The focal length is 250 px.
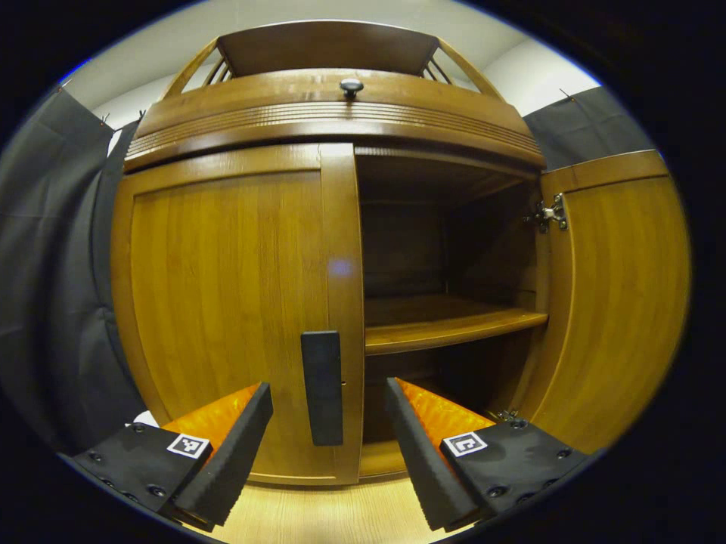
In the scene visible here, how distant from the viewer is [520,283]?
1.097 feet

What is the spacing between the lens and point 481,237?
1.460ft

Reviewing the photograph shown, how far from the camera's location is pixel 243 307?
0.20 meters

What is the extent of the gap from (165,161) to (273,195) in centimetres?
14.5

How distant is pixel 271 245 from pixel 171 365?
0.20 metres

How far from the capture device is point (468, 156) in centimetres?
23.5

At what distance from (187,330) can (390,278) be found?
460mm

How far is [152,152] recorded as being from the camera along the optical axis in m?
0.16

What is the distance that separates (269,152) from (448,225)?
0.49 metres

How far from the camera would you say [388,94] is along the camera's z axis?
0.689 ft

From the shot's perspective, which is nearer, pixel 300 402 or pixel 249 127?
pixel 249 127

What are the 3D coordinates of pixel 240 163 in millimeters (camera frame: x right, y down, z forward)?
(-114, -121, 190)

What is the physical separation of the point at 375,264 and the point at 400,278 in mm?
73

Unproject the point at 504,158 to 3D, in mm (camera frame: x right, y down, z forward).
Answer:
(188, -162, 239)

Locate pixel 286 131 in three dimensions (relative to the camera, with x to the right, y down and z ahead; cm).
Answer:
(-6.8, -15.7, 19.0)

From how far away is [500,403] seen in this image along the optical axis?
343 millimetres

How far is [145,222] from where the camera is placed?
0.576ft

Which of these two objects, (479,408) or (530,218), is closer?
(530,218)

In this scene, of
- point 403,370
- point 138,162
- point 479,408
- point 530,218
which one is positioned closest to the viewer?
point 138,162

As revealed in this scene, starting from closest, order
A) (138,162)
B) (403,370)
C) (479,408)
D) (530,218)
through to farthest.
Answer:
(138,162) < (530,218) < (479,408) < (403,370)

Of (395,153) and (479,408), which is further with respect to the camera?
(479,408)

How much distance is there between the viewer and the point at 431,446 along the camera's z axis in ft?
0.23

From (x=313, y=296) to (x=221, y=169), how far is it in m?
0.17
